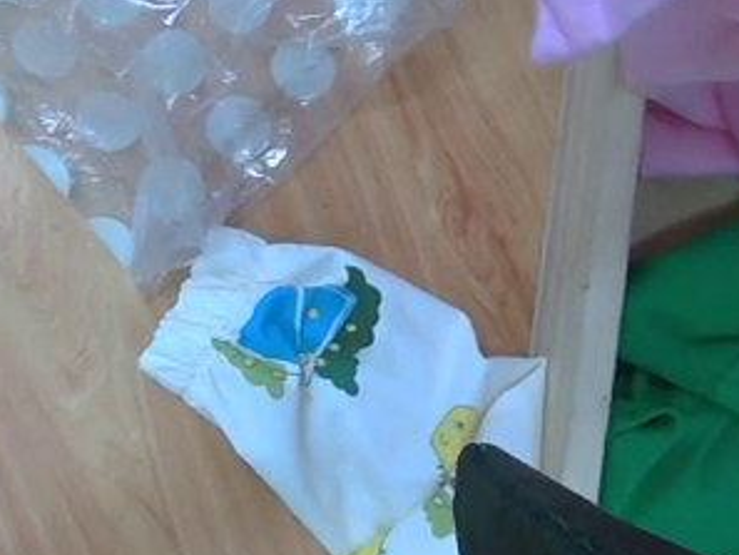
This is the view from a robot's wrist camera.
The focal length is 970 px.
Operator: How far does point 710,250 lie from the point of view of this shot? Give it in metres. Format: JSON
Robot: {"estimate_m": 0.422}
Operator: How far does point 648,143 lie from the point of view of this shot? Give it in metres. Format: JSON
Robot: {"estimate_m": 0.452}
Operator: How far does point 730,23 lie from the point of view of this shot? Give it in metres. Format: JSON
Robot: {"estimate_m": 0.286}
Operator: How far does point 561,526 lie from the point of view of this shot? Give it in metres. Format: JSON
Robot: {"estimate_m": 0.112}
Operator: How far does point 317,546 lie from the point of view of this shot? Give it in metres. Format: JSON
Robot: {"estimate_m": 0.429}
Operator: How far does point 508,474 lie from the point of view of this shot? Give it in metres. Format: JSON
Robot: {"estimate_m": 0.133}
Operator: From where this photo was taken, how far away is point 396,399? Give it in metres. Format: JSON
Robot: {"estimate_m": 0.421}
